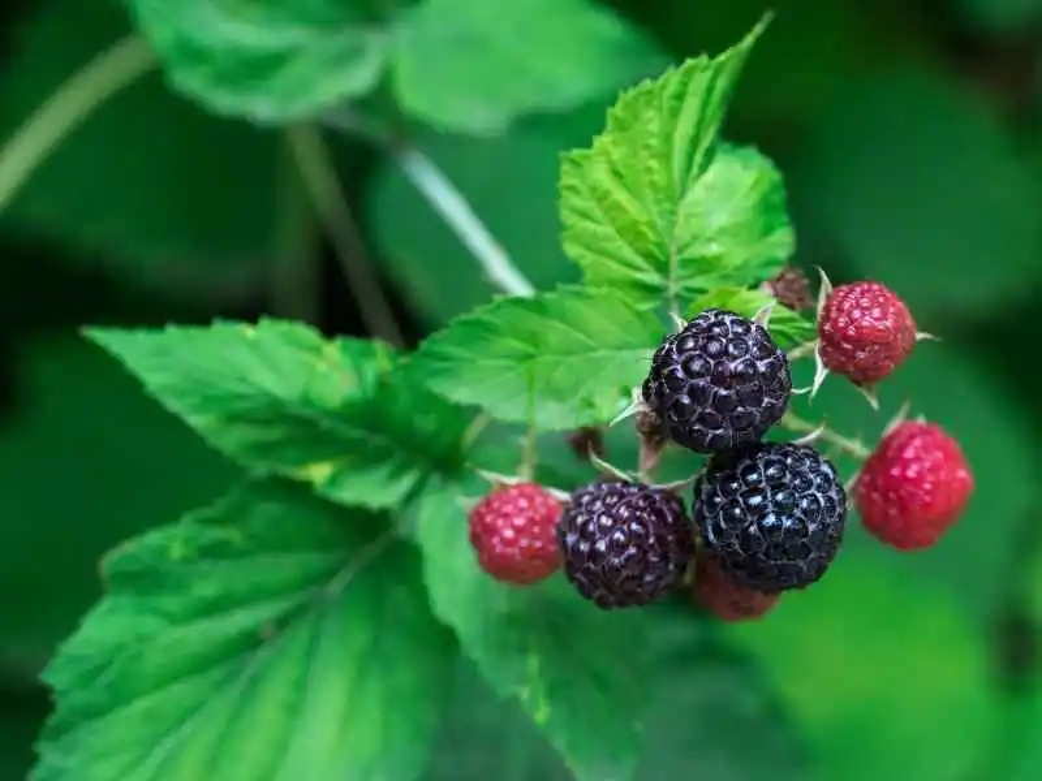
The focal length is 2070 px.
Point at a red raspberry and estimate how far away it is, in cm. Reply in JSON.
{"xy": [913, 486], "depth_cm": 17.9}
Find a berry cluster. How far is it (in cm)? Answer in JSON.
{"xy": [740, 471], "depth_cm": 16.9}
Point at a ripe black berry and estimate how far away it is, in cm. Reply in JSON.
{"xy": [771, 516], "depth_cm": 16.6}
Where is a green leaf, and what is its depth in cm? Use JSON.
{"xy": [297, 405], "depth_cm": 19.5}
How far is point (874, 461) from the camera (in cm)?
18.3
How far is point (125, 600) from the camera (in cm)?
19.7
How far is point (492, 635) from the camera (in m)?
0.192
